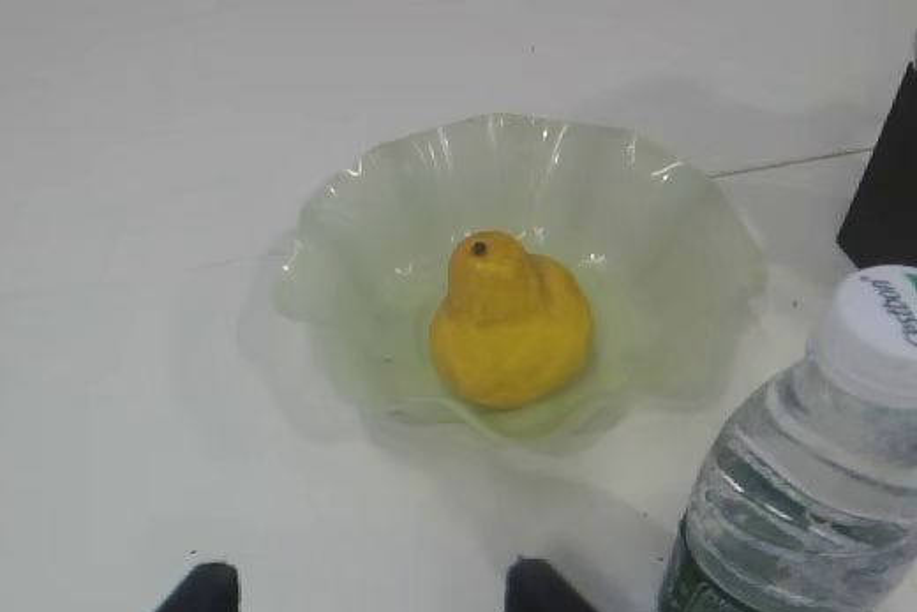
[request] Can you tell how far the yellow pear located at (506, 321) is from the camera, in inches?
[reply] 14.5
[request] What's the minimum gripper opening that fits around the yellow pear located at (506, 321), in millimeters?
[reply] 69
